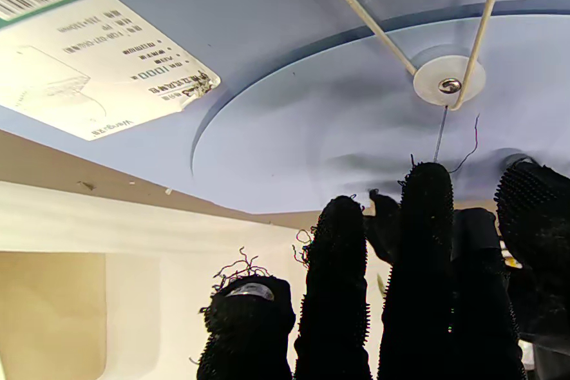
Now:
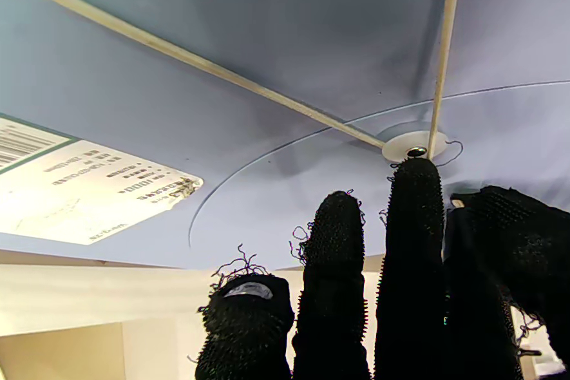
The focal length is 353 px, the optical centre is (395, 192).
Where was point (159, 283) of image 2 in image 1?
[146, 219]
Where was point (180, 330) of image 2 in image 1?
[165, 269]
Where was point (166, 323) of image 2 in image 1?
[151, 260]
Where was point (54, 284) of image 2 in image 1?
[36, 204]
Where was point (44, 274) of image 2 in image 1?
[26, 193]
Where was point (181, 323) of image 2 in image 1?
[167, 261]
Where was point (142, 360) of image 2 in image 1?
[123, 293]
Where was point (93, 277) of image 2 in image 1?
[77, 203]
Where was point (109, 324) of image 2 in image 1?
[91, 253]
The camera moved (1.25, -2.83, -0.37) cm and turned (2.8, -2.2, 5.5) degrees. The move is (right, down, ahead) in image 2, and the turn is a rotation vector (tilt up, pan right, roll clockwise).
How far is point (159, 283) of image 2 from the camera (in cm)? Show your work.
Same point in image 1: (146, 219)
Lens distortion: small
With the camera's turn undone = (146, 219) rotated by (-2.8, 2.2, -5.5) degrees = (169, 258)
Parallax in y = 258 − 283 = -25 px
Pixels from centre = 258 − 192 = 66 px
Depth = (focal length × move down − pixels from centre × move ahead) / parallax = (353 × (-2.83) − 66 × (-0.37)) / (-25) = (-998.99 − (-24.42)) / (-25) = -974.57 / (-25) = 39.0 cm
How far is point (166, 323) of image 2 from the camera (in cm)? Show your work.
Same point in image 1: (151, 260)
Lens distortion: small
With the camera's turn undone = (151, 260) rotated by (-2.8, 2.2, -5.5) degrees = (176, 298)
Parallax in y = 298 − 323 = -25 px
Pixels from centre = 298 − 192 = 106 px
Depth = (focal length × move down − pixels from centre × move ahead) / parallax = (353 × (-2.83) − 106 × (-0.37)) / (-25) = (-998.99 − (-39.22)) / (-25) = -959.77 / (-25) = 38.4 cm
